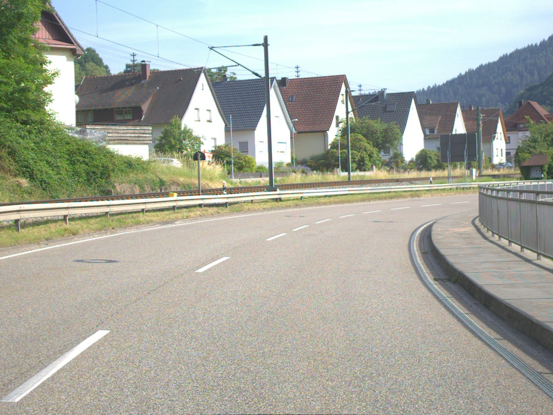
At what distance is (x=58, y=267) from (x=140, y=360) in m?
9.93

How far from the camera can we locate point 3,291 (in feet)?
51.1

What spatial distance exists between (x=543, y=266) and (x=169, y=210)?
74.0 feet

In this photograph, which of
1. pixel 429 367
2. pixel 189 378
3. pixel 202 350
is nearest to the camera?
pixel 189 378

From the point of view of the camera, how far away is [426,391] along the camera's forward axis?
887cm

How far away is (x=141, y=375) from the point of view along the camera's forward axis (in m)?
9.27

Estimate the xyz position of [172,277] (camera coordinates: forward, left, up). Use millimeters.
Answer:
(18201, 1595, -1073)

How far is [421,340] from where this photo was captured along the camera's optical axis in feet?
38.5

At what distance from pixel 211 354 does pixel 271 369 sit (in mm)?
866

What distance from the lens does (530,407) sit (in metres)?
8.23

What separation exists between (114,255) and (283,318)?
10179 mm

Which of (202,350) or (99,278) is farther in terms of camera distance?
(99,278)

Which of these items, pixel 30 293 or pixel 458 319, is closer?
pixel 458 319

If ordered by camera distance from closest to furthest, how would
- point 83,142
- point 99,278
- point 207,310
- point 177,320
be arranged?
point 177,320, point 207,310, point 99,278, point 83,142

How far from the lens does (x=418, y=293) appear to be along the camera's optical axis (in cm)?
1674

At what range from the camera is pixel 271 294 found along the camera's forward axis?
16.2 metres

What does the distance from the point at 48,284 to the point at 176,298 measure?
2471 mm

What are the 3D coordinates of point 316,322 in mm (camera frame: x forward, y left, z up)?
(13037, -445, -1255)

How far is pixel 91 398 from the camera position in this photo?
27.3 feet

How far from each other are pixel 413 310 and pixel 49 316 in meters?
4.42

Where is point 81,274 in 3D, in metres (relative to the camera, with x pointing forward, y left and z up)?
(18.54, 3.05, -1.04)

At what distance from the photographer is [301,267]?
2092cm

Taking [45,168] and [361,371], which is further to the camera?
[45,168]
